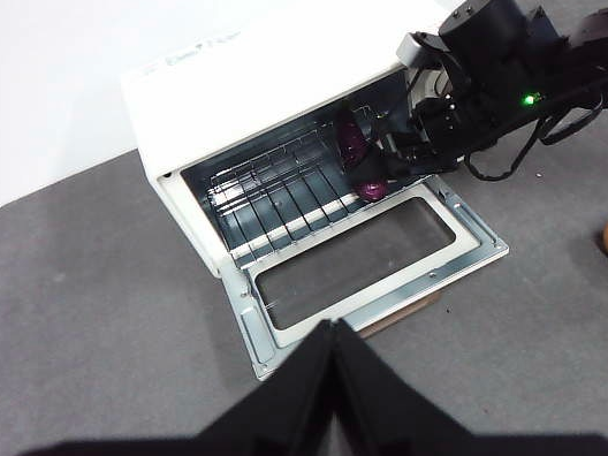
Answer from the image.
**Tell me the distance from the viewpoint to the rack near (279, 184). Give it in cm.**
I'd estimate 70.1 cm.

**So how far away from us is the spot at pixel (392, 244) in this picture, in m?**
About 0.636 m from the camera.

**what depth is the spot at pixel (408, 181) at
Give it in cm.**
64.0 cm.

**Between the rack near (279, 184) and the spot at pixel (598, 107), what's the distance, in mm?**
396 mm or so.

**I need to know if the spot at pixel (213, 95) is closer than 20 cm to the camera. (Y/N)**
N

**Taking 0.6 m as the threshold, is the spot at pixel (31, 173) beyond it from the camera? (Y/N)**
Y

